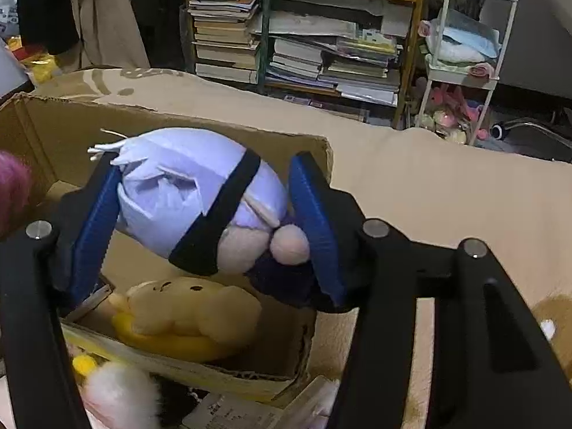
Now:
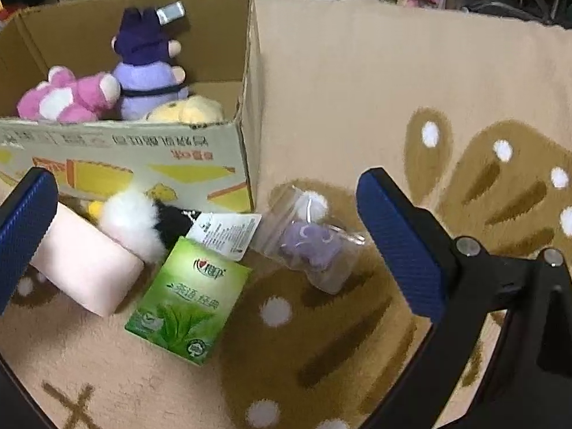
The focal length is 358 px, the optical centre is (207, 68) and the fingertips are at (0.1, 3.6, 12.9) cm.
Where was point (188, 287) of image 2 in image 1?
out of view
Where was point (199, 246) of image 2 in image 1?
out of view
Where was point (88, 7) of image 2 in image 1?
[107, 114]
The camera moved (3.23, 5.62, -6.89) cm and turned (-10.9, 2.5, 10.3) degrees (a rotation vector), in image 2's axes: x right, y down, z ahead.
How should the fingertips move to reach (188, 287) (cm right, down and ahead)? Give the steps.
Match in image 1: out of view, so can't triangulate
Depth by eye ≈ 19.0 cm
Right of the camera ≈ -1.1 cm
Down from the camera ≈ 13.5 cm
Offset = (right, down, depth) − fingertips = (-1.1, 13.5, 19.0) − (0.1, 3.6, 12.9) = (-1.2, 9.9, 6.1) cm
Between the fingers? no
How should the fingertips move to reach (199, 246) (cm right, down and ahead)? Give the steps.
Match in image 1: out of view, so can't triangulate
Depth by eye ≈ 21.2 cm
Right of the camera ≈ -0.5 cm
Down from the camera ≈ 11.5 cm
Offset = (right, down, depth) − fingertips = (-0.5, 11.5, 21.2) − (0.1, 3.6, 12.9) = (-0.6, 7.9, 8.3) cm
Between the fingers? no
